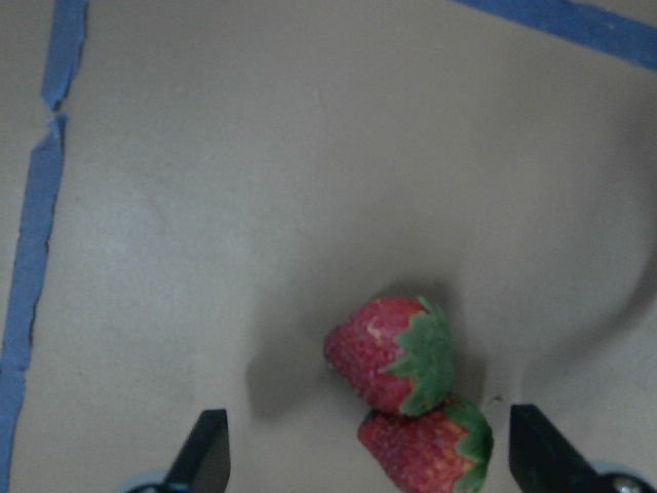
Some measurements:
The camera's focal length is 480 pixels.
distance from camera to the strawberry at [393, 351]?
0.121 m.
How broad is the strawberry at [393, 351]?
0.033 m.
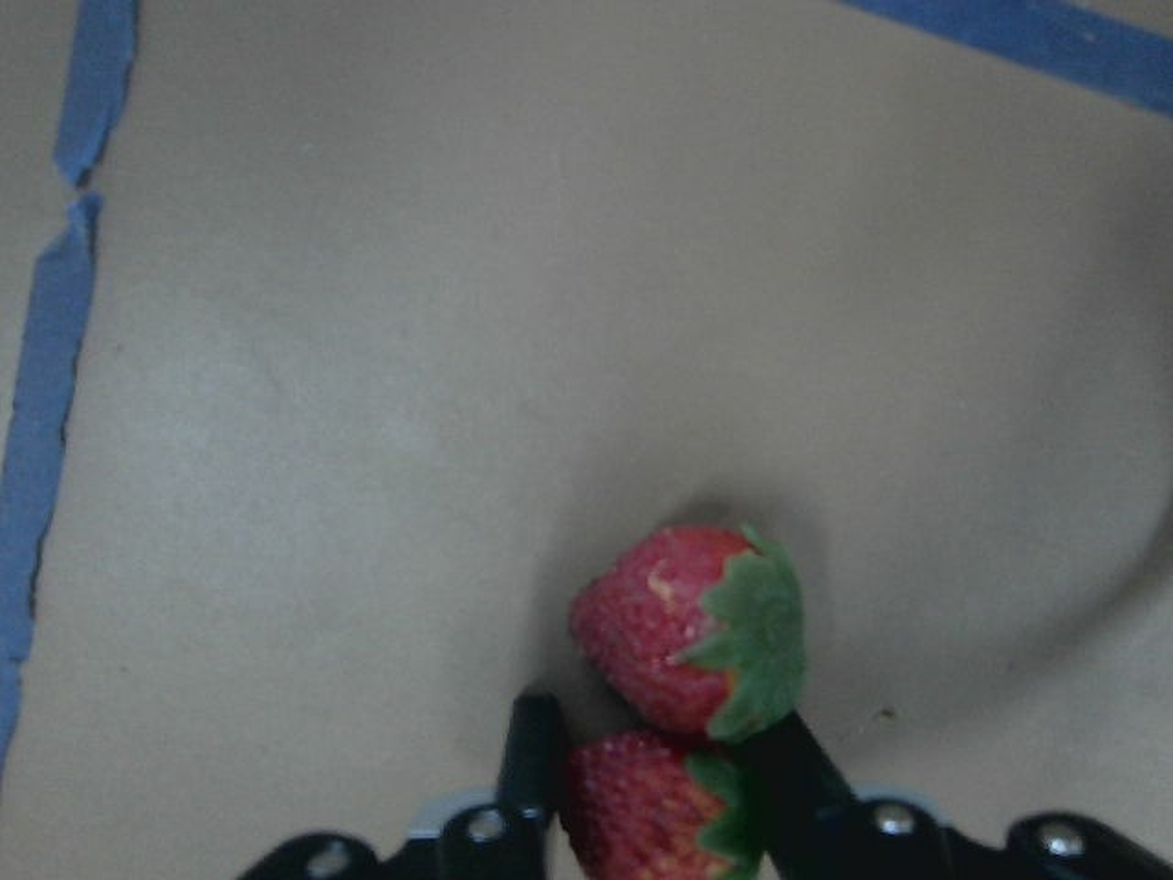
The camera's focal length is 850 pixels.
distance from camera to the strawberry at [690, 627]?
0.115 m.
